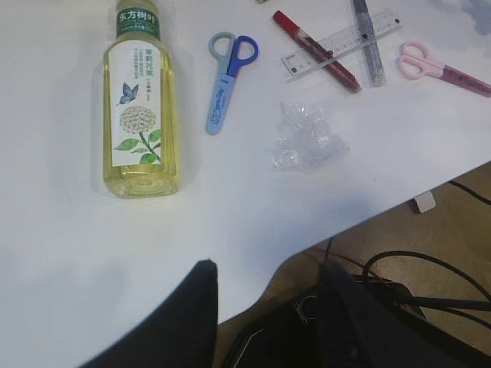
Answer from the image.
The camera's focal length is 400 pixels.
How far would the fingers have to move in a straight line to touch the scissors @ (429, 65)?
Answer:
17.3 inches
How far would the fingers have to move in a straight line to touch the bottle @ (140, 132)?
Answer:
9.6 inches
